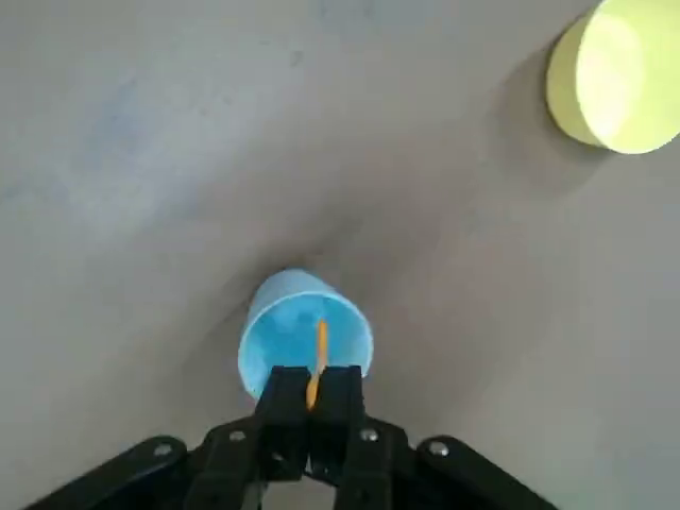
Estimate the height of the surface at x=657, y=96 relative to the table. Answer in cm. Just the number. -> 2.0
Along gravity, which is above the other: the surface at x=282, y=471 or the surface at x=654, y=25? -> surface at x=282, y=471
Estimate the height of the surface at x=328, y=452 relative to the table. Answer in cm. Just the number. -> 20.0
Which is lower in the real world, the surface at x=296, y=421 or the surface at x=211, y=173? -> surface at x=211, y=173
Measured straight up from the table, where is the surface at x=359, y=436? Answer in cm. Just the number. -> 21.2
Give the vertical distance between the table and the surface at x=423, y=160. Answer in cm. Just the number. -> 0.0
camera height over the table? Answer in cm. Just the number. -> 29.8
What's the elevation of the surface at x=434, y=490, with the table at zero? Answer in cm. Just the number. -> 22.4
